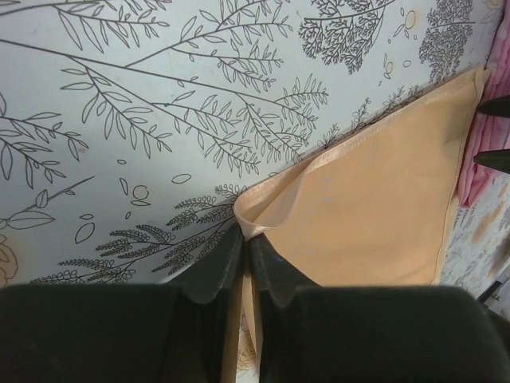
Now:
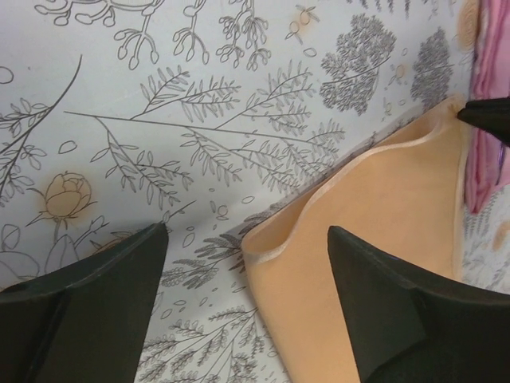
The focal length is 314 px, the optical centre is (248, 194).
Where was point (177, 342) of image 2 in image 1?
hidden
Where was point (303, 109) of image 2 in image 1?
[271, 54]
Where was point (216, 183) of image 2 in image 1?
[129, 153]
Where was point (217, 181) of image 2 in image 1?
[131, 149]
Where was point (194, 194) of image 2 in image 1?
[90, 166]
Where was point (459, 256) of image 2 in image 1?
[439, 250]
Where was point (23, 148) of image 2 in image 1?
out of view
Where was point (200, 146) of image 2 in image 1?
[99, 92]
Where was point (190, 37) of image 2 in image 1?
out of view
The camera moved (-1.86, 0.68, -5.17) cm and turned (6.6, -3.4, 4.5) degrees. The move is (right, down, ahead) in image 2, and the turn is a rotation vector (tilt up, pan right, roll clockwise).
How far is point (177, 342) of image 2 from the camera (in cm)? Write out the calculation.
In image 1: hidden, so can't triangulate
Depth ≈ 17.5 cm
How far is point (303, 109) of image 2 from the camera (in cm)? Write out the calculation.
In image 1: (271, 54)
Lens distortion: small
With the camera's turn undone = (271, 54) rotated by (-6.6, 3.4, -4.5) degrees = (279, 93)
Shift in x = 279 - 303 = -24 px
Pixels from centre = 279 - 248 = 31 px
Depth = (focal length · move right - pixels from centre · move ahead) / shift = (314 · (-1.86) - 31 · (-5.17)) / (-24) = (-584.04 - (-160.27)) / (-24) = -423.77 / (-24) = 17.7 cm
